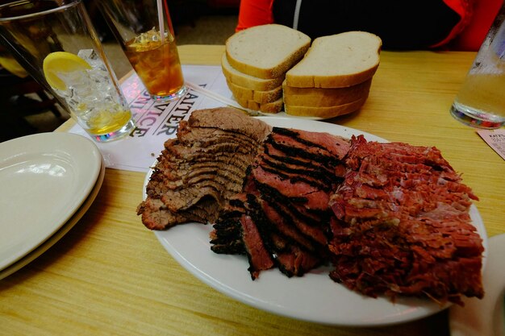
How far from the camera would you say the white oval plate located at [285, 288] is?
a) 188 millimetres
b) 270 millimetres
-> b
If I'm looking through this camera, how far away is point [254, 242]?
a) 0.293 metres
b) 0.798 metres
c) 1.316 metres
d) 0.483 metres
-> a
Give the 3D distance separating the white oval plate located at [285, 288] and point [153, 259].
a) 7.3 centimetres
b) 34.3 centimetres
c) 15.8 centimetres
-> c
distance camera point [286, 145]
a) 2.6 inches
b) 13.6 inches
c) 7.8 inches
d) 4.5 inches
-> b
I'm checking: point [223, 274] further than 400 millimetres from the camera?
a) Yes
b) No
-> b
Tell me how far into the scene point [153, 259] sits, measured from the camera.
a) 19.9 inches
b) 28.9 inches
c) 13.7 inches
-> c
